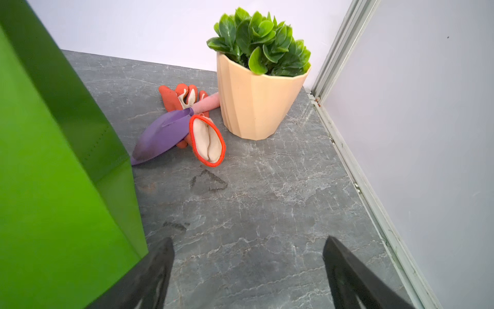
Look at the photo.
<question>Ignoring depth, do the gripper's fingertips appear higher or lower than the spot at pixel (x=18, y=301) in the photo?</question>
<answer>higher</answer>
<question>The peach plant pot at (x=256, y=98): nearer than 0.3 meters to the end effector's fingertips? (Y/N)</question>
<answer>Y</answer>
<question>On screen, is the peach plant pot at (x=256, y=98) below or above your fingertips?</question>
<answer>above</answer>
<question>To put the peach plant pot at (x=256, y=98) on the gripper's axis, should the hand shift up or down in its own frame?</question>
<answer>up</answer>
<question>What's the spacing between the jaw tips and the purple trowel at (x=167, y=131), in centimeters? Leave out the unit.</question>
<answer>21.0</answer>
